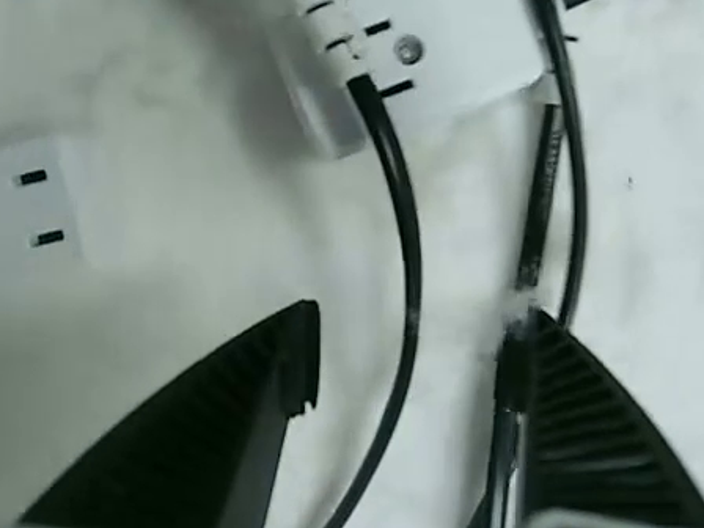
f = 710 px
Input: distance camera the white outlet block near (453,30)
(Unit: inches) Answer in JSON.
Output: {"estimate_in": 5.5}
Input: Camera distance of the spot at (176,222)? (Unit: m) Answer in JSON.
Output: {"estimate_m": 0.161}
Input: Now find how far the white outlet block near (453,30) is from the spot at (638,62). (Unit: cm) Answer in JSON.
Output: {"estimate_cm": 4.9}
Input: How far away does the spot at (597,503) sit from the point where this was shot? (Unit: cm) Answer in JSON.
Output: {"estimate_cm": 8.6}
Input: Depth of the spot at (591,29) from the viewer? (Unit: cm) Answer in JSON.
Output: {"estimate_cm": 15.7}
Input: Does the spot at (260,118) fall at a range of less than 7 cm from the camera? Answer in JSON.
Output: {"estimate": false}
